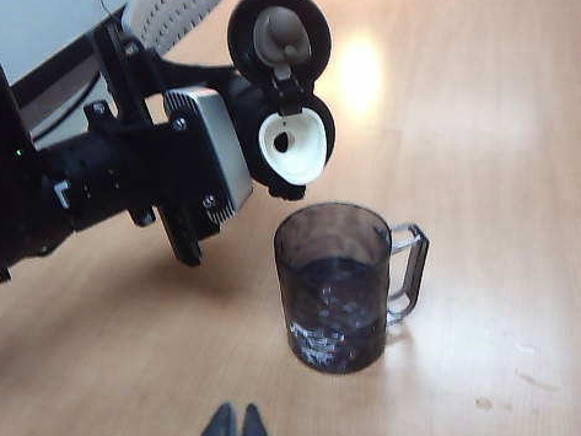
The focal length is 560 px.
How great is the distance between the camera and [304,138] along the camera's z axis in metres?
0.34

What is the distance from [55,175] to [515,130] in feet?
1.62

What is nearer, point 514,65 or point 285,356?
point 285,356

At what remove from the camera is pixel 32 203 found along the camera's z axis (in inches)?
12.73

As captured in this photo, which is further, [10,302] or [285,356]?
[10,302]

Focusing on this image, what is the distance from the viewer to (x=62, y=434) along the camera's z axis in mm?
380

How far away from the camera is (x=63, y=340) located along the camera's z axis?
0.44 metres

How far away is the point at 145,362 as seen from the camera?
1.377ft

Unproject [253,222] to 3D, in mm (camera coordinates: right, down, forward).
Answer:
(-35, 5, 536)

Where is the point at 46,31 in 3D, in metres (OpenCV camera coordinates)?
(-1.155, -0.883, 2.616)

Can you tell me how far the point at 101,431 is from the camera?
14.91 inches

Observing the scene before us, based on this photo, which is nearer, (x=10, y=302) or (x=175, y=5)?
(x=10, y=302)

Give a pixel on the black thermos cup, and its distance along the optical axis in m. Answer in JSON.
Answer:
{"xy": [284, 139], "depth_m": 0.342}

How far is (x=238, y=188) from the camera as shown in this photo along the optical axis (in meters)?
0.33

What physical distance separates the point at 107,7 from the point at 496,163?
2915mm

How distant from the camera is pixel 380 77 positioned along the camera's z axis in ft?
2.49

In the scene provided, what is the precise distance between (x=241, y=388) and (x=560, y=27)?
29.23 inches

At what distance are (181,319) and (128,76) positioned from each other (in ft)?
0.65
